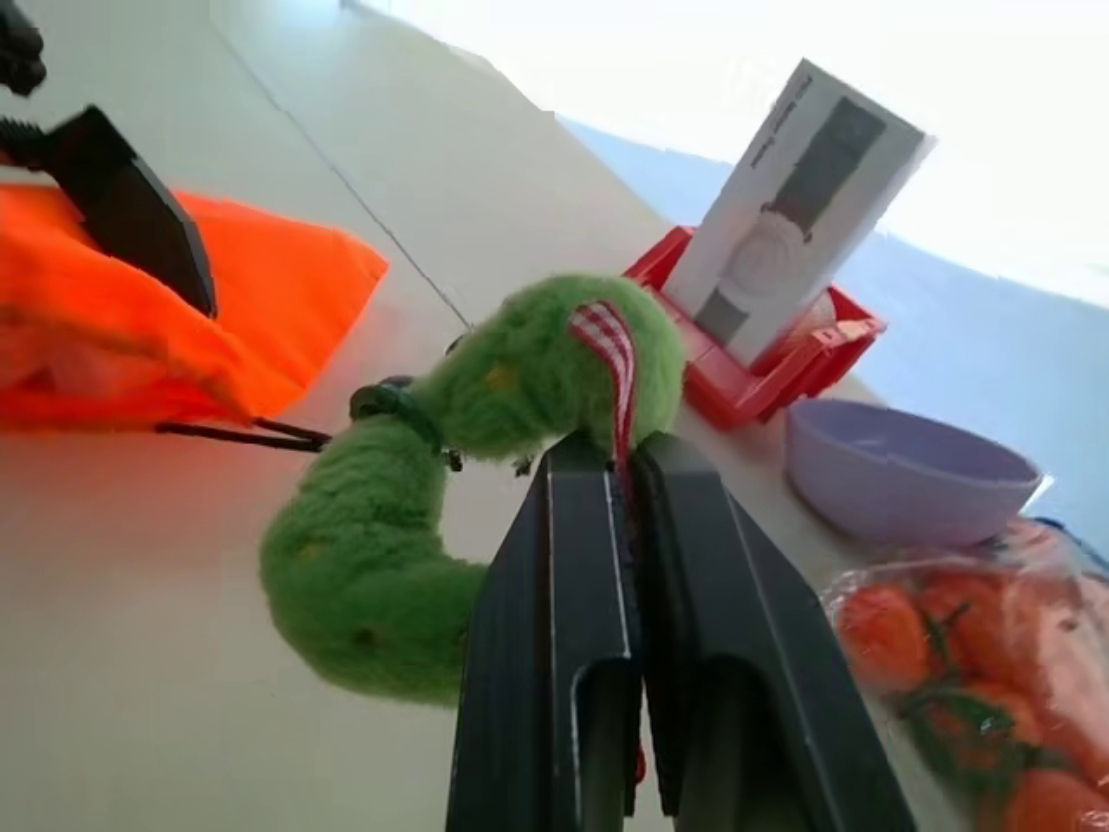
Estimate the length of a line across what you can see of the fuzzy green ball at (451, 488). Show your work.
Real span ≈ 7.0 cm
Endpoints: (313, 668), (614, 277)
Span in the image = √((614 − 313)² + (668 − 277)²) = 493 px
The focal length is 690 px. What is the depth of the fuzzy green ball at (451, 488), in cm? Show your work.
Distance from the camera = focal length × real span ÷ span in the image = 690 × 7.0 ÷ 493 = 9.8 cm
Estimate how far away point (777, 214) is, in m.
0.395
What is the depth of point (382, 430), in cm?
11.2
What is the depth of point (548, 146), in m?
0.696
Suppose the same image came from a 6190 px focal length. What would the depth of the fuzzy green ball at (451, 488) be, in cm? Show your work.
Distance from the camera = focal length × real span ÷ span in the image = 6190 × 7.0 ÷ 493 = 87.9 cm
